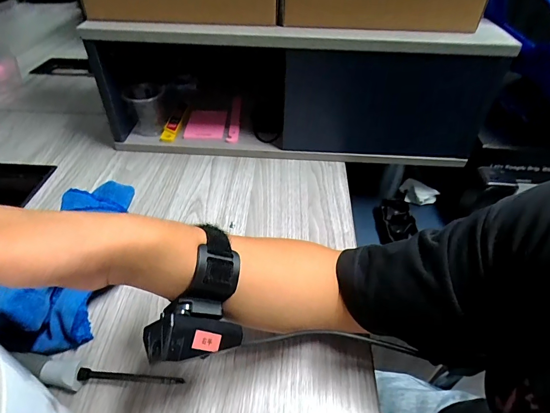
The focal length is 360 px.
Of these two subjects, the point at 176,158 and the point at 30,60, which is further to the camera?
the point at 30,60

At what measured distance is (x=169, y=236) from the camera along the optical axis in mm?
243

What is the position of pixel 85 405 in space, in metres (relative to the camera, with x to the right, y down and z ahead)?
(-0.174, 0.182, 0.326)

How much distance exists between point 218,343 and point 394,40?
442mm

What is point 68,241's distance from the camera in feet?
0.631

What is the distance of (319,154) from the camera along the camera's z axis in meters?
0.596

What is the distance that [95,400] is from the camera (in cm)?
32.9

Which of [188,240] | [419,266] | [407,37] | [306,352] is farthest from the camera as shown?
[407,37]

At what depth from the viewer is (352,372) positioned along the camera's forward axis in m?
0.351

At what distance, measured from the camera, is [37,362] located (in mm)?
326

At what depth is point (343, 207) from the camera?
0.520 meters

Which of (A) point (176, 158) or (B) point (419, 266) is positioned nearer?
(B) point (419, 266)

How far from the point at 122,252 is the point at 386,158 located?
486 mm

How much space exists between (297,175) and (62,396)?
0.409 m

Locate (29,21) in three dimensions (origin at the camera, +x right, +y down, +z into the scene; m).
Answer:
(-0.944, -0.712, 1.364)

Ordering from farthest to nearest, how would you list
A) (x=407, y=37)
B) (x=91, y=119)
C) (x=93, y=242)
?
(x=91, y=119)
(x=407, y=37)
(x=93, y=242)

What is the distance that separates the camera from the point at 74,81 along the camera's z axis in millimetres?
852

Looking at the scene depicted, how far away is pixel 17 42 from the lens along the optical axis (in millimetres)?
1388

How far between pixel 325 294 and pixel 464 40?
40.6cm

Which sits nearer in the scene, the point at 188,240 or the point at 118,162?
the point at 188,240

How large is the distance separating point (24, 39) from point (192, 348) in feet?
5.408

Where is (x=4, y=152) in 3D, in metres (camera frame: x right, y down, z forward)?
(-0.466, -0.093, 0.611)

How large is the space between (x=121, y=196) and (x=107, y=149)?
0.707 ft
